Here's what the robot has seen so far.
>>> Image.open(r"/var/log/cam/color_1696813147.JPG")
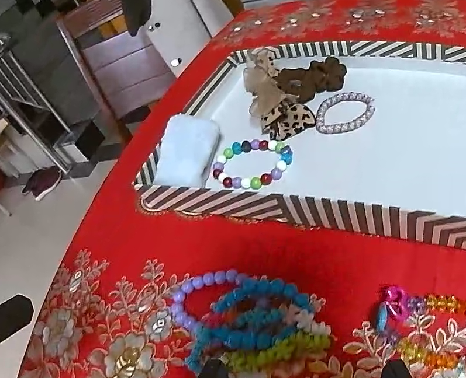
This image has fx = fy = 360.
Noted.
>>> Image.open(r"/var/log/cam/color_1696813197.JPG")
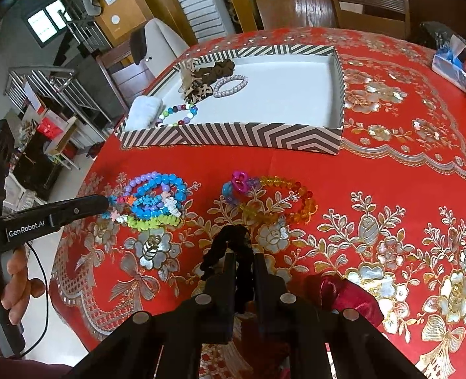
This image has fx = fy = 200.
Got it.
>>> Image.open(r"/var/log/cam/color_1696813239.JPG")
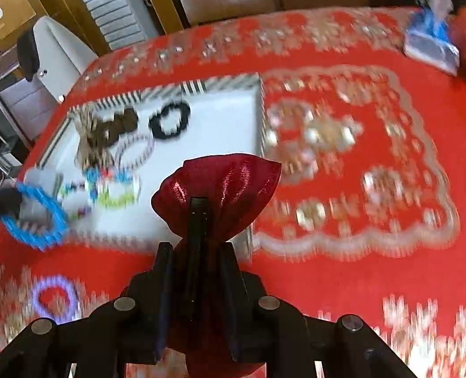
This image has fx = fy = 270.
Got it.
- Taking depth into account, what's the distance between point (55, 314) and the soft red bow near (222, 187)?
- approx 26 cm
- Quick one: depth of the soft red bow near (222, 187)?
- I'd estimate 12 cm.
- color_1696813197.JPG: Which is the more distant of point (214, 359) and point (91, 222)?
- The farther one is point (91, 222).
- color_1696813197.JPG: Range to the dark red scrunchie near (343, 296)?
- Around 11 cm.
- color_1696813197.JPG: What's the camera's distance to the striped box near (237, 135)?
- It's about 21 cm away.
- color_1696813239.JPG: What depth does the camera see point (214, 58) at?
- It's 45 cm away.
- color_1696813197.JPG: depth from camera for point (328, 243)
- I'd say 15 cm.
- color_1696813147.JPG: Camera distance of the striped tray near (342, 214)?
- I'd say 23 cm.
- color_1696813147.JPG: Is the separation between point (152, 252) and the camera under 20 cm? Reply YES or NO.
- NO
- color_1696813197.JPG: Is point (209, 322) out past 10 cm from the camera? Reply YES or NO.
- NO
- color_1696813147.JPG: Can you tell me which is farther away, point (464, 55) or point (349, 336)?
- My answer is point (464, 55).
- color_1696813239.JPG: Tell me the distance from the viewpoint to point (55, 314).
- 23 cm from the camera.
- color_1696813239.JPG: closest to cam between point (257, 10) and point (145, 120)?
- The closer one is point (145, 120).
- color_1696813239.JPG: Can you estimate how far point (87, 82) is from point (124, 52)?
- Estimated: 12 cm.
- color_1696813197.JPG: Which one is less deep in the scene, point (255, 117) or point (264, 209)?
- The nearer one is point (264, 209).
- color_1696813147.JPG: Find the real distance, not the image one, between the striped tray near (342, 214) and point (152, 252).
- About 17 cm, straight-line.
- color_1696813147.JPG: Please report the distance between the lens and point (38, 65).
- It's about 245 cm away.
